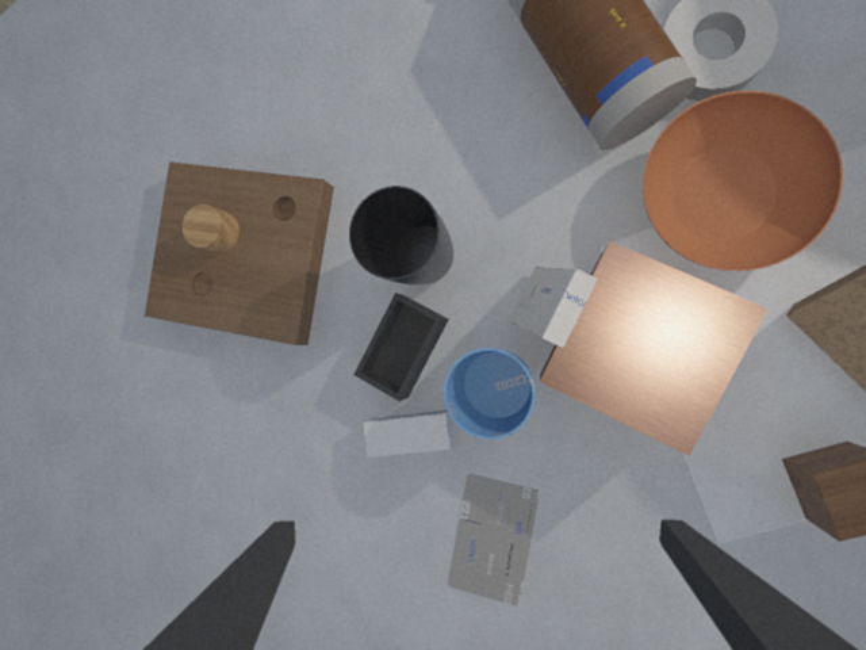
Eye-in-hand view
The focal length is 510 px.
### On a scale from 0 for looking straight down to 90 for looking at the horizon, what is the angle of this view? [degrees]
12 deg

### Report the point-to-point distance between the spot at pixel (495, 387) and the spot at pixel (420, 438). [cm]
6.6 centimeters

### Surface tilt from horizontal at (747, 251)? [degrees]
42 deg

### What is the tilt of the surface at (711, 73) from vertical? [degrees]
90 deg

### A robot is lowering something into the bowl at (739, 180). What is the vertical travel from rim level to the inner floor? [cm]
2.9 centimeters

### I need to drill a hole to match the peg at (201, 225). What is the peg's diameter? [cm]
3.3 centimeters

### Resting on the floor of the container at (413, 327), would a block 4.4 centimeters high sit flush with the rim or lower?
Nope

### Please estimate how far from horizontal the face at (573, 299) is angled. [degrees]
20 deg

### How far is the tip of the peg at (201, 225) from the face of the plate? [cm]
2.4 centimeters

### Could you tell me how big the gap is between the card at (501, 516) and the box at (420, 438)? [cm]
2.5 centimeters

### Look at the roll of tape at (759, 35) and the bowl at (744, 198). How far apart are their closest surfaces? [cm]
1.4 centimeters

